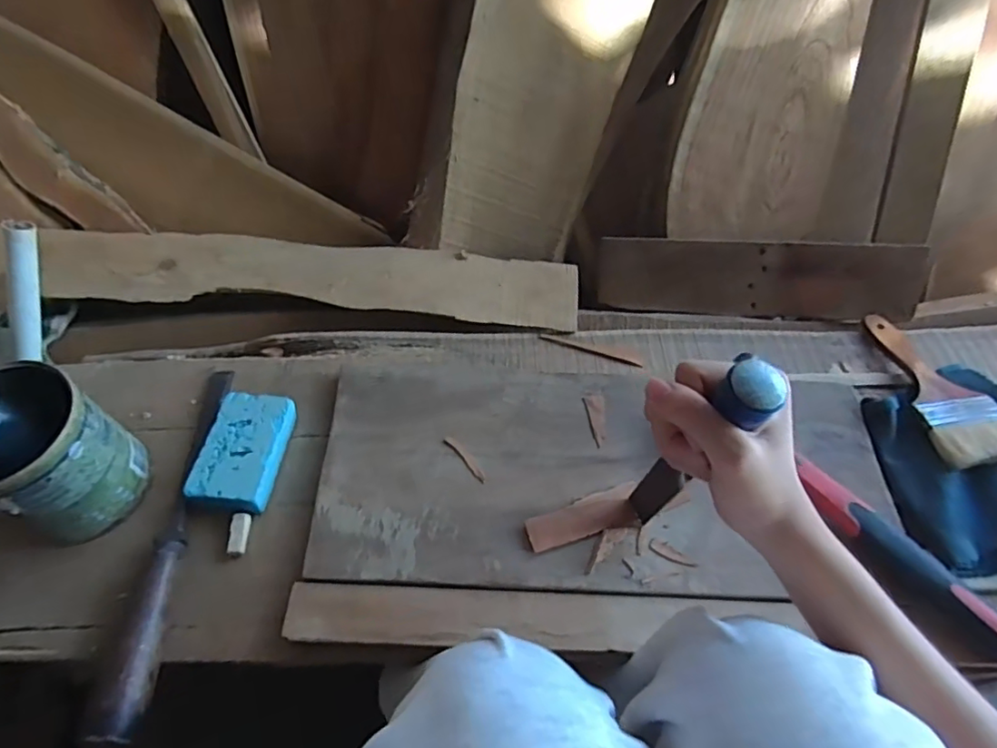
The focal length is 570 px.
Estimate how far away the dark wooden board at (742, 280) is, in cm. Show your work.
Edge pixels: (598, 276), (926, 284)
Physical size ~ 37.1 cm
Size in pixels = sqrt((926 - 598)**2 + (284 - 276)**2) = 328 px
Distance from the camera = focal length * physical size / size in pixels = 570 * 37.1 / 328 = 64.5 cm
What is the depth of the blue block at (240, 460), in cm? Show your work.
Edge pixels: (260, 394), (221, 507)
Physical size ~ 10.2 cm
Size in pixels = sqrt((260 - 221)**2 + (507 - 394)**2) = 120 px
Distance from the camera = focal length * physical size / size in pixels = 570 * 10.2 / 120 = 48.5 cm
